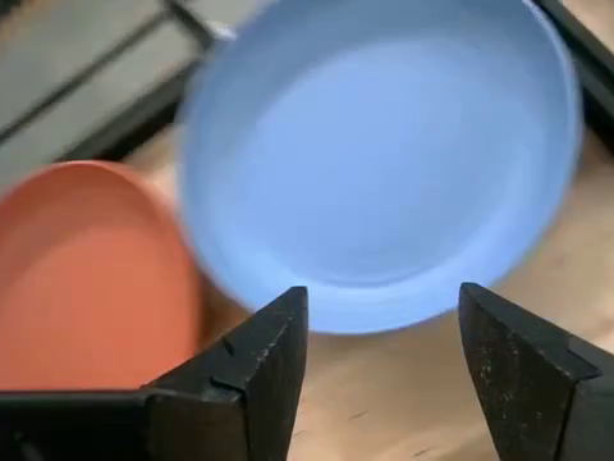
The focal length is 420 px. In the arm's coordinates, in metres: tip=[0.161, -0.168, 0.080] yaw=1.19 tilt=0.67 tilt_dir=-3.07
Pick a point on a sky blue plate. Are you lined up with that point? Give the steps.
Sky blue plate: pixel (381, 133)
Spot straight below the gripper: (436, 316)
Error right in the image ≈ -0.025 m
Error up in the image ≈ 0.099 m
Image right, in the arm's axes = (cos(yaw), sin(yaw)) = (cos(1.19), sin(1.19)) = (0.372, 0.928)
Image up, in the arm's axes = (-sin(yaw), cos(yaw)) = (-0.928, 0.372)
Move = error right × image right + error up × image up = -0.025 × (0.372, 0.928) + 0.099 × (-0.928, 0.372) = (-0.101, 0.014) m
New position = tip + move = (0.161, -0.168) + (-0.101, 0.014) = (0.060, -0.154) m
Length of the move = √((-0.101)² + 0.014²) = 0.102 m
Lined up (within 0.02 m)? 0.102 ≥ 0.02, so no
